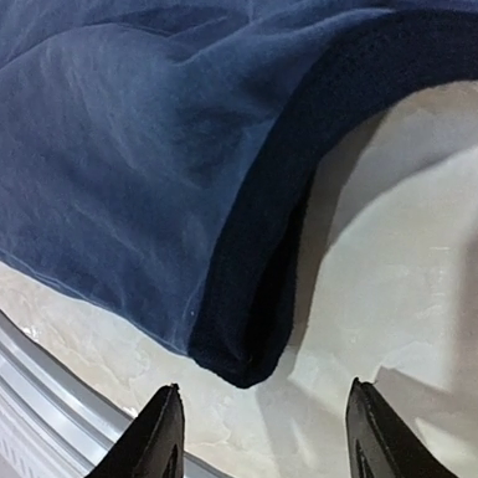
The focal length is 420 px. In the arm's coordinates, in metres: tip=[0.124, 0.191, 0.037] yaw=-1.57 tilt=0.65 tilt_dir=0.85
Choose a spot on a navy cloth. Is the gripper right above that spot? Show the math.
Navy cloth: pixel (68, 139)
Spot straight below the gripper: (313, 361)
Error right in the picture ≈ -0.104 m
Error up in the picture ≈ 0.072 m
Picture right, in the arm's axes = (cos(yaw), sin(yaw)) = (cos(-1.57), sin(-1.57)) = (0.001, -1.000)
Picture up, in the arm's axes = (-sin(yaw), cos(yaw)) = (1.000, 0.001)
Move = error right × picture right + error up × picture up = -0.104 × (0.001, -1.000) + 0.072 × (1.000, 0.001) = (0.072, 0.104) m
Goal = tip + move = (0.124, 0.191) + (0.072, 0.104) = (0.196, 0.295) m
Length of the move = √(0.072² + 0.104²) = 0.126 m
Lined up (within 0.02 m)? 0.126 ≥ 0.02, so no
